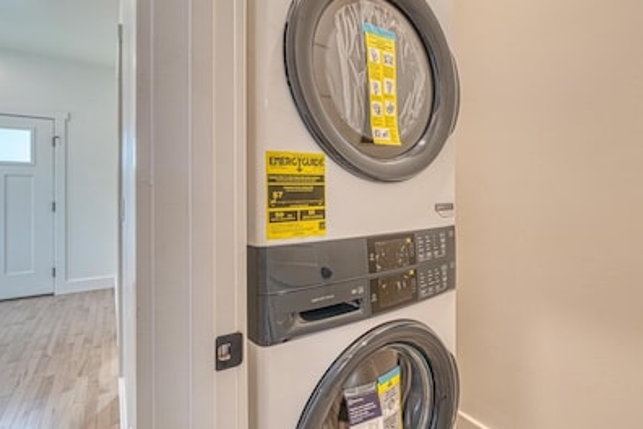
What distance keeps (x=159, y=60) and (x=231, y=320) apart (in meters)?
0.45

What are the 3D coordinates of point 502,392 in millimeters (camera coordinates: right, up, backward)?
(737, -710, -1443)

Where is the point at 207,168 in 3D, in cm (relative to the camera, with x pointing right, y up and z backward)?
(-18, 8, -67)

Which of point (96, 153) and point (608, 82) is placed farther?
point (96, 153)

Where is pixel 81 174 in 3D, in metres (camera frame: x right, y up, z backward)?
(-2.66, 0.51, -5.04)

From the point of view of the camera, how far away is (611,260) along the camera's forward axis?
1036 mm

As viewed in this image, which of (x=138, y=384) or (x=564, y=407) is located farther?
(x=564, y=407)

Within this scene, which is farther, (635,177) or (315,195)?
(635,177)

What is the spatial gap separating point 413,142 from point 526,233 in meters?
0.69

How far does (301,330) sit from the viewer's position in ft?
2.60

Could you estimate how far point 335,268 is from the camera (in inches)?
32.4

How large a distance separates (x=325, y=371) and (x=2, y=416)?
7.68 feet

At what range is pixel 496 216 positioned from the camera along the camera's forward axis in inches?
56.6

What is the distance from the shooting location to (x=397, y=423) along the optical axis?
1006 millimetres

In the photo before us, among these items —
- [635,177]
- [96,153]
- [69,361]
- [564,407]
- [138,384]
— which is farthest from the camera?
[96,153]

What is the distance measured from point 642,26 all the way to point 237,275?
4.24ft

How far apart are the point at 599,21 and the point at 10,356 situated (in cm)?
404

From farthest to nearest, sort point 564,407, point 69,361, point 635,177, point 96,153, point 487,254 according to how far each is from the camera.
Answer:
1. point 96,153
2. point 69,361
3. point 487,254
4. point 564,407
5. point 635,177

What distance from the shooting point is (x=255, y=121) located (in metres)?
0.75

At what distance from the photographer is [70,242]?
5041 millimetres

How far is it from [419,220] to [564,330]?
2.41ft

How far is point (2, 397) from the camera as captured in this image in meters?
2.63

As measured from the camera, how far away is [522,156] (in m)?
1.31
